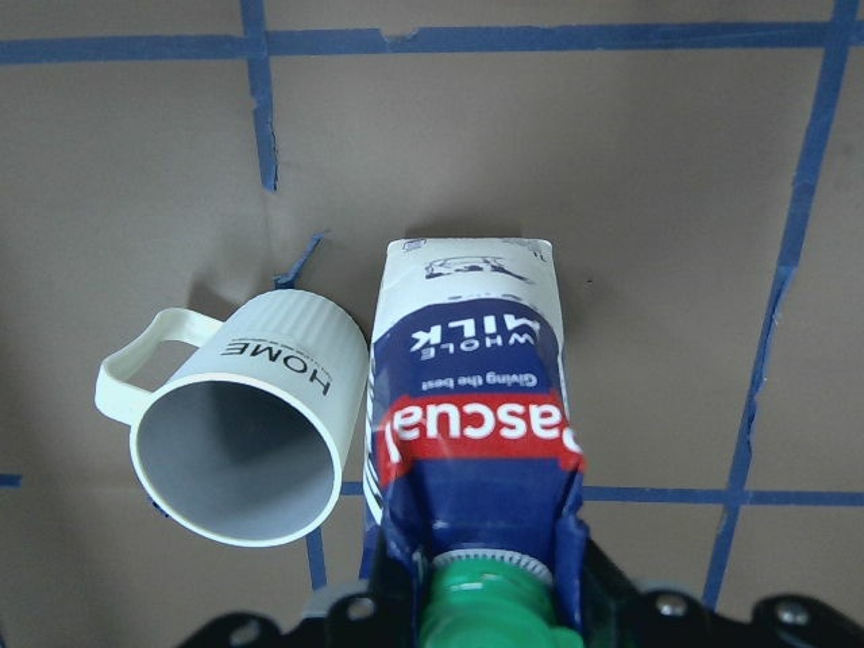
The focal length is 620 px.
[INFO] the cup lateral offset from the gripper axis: Left 10.9 centimetres
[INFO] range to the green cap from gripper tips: 3.5 centimetres
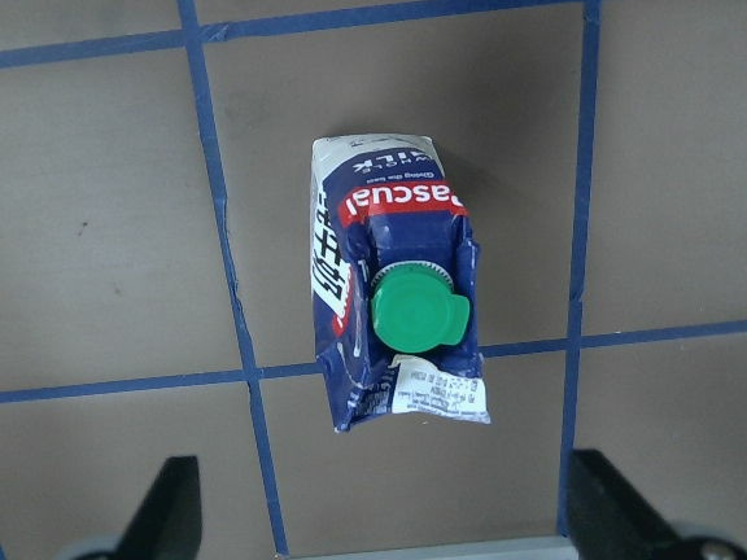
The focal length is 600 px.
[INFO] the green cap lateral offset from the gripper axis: Right 1.8 centimetres
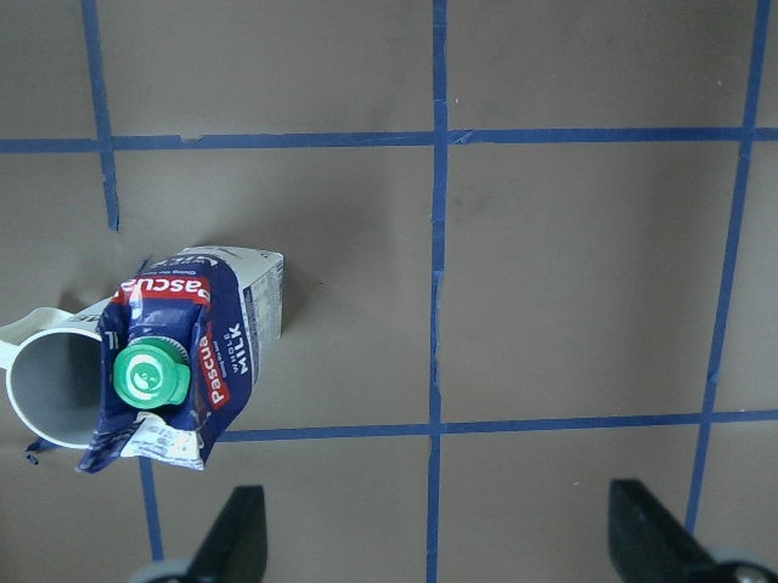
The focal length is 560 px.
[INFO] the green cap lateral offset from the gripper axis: Left 12.2 centimetres
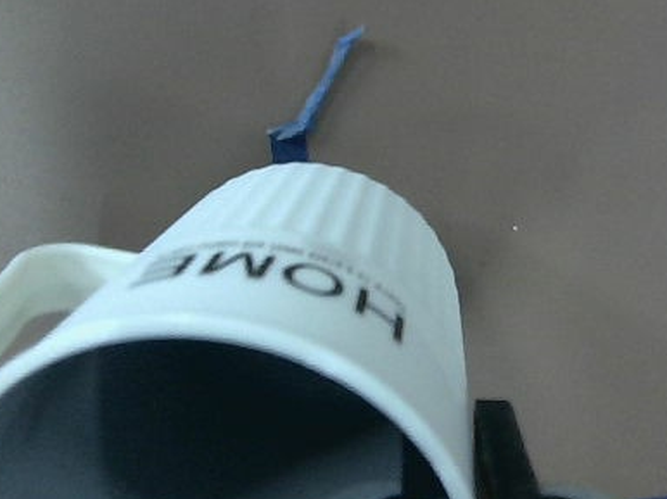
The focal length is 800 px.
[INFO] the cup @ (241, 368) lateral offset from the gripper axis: Left 5.2 centimetres
